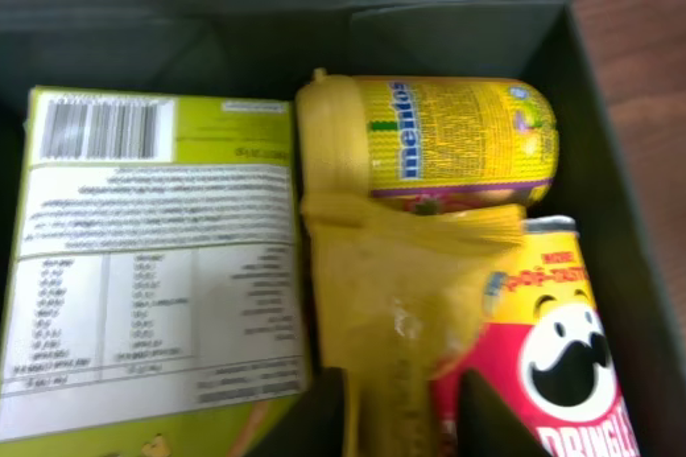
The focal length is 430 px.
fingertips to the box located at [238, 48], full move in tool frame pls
Left by 5.0 cm / up by 6.7 cm / forward by 7.5 cm.

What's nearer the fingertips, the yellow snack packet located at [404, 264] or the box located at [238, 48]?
The yellow snack packet.

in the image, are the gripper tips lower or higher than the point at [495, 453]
Higher.

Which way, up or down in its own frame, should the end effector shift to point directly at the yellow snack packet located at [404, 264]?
Up.

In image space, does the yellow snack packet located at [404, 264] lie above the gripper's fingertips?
Yes.

